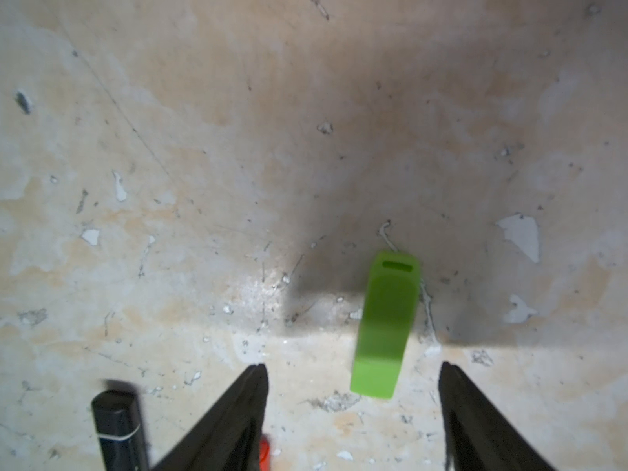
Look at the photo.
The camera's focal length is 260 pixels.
Tell me if pixel (47, 294) is nearer to the camera than 0.09 metres. Return a boolean.
Answer: False
Tell me the distance from the viewpoint to the green drive near (386, 322). Measure in m.
Answer: 0.09 metres.
Quick check: how far is the green drive near (386, 322) from pixel (295, 417)? Measure in m.
Answer: 0.07 metres.
Which sits in front relative to the camera, pixel (383, 129) or pixel (295, 417)?
Answer: Pixel (383, 129).
